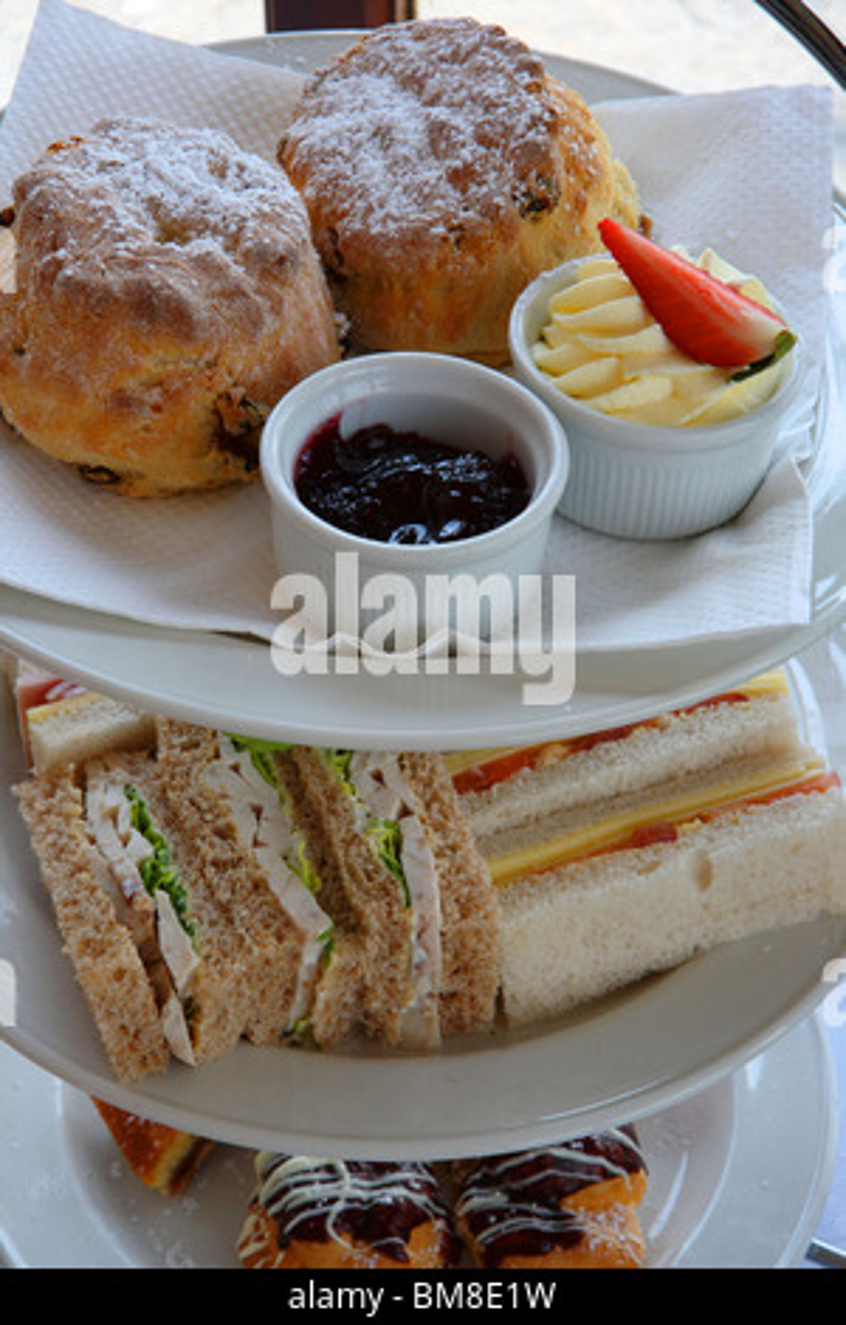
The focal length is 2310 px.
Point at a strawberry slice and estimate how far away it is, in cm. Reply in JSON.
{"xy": [697, 305], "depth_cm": 47.9}
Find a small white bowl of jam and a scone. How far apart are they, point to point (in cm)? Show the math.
Small white bowl of jam: at (413, 489), depth ≈ 47.0 cm
Scone: at (446, 181), depth ≈ 50.6 cm
Difference across the image ≈ 7.0 cm
Depth difference = 50.6 - 47.0 = 3.6 cm
Straight-line distance = √(difference across the image² + depth difference²) = √(7.0² + 3.6²) = 7.9 cm
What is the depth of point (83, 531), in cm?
48.5
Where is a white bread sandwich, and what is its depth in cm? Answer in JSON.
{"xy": [71, 720], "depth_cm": 58.5}
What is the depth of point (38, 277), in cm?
47.7
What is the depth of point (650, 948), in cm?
55.4
